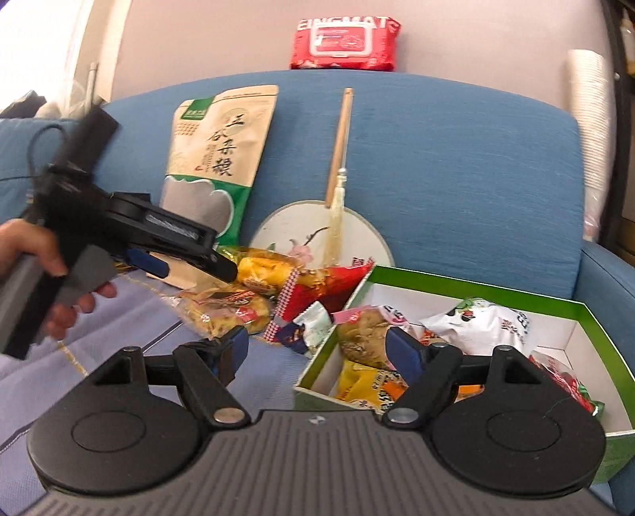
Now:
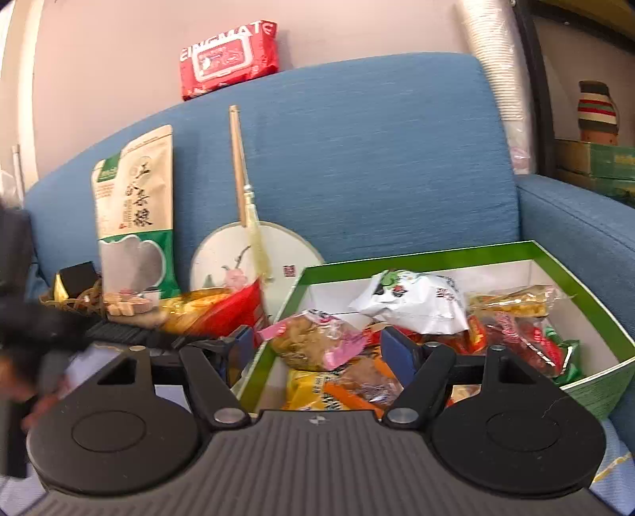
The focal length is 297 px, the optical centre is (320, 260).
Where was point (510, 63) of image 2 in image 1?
[603, 133]
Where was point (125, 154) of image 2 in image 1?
[219, 100]
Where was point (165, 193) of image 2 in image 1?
[254, 150]
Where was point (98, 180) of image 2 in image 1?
[182, 117]
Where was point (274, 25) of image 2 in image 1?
[398, 25]
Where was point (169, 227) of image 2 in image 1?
[248, 184]
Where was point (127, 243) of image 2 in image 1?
[199, 186]
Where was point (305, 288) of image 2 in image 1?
[370, 285]
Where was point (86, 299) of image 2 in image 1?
hidden
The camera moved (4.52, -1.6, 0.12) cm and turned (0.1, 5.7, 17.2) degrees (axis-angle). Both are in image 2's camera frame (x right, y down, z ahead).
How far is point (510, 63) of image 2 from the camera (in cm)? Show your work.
Match in image 1: (603, 133)
Lens distortion: too large to triangulate
Depth by eye ~ 28.2 cm
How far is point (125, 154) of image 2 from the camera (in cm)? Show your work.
Match in image 1: (219, 100)
Lens distortion: too large to triangulate
Depth by eye ~ 35.0 cm
